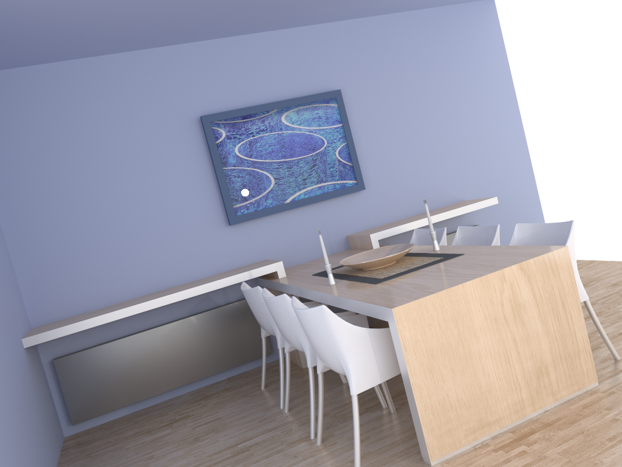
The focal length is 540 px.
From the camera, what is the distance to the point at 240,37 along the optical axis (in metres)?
4.49

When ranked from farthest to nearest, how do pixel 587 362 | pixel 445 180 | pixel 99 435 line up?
pixel 445 180 → pixel 99 435 → pixel 587 362

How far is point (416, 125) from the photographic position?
199 inches

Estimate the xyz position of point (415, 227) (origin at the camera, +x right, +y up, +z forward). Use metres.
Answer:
(0.87, 0.05, 4.49)

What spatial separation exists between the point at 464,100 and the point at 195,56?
101 inches

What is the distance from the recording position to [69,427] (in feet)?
13.1

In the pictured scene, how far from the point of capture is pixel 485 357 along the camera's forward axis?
8.04ft

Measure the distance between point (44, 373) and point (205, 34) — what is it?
2.83 meters

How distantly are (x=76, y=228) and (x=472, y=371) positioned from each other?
3.03m

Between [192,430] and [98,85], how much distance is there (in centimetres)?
262

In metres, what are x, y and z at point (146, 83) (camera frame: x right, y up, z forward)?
(-1.29, 1.18, 4.22)

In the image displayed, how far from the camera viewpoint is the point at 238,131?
4395 mm

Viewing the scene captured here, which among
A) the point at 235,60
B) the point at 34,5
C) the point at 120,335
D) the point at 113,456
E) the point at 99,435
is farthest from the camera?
the point at 235,60

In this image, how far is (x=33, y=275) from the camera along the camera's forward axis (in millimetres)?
3924

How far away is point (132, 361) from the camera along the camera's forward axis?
13.3 feet

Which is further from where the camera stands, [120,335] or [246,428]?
[120,335]

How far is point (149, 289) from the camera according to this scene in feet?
13.8

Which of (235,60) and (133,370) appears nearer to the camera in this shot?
(133,370)

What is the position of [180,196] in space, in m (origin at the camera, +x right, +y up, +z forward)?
(-1.04, 0.29, 4.29)

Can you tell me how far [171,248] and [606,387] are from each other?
10.1 ft

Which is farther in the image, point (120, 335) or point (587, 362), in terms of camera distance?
point (120, 335)

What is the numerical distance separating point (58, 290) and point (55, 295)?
0.14ft

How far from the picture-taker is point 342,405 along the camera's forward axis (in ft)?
10.6
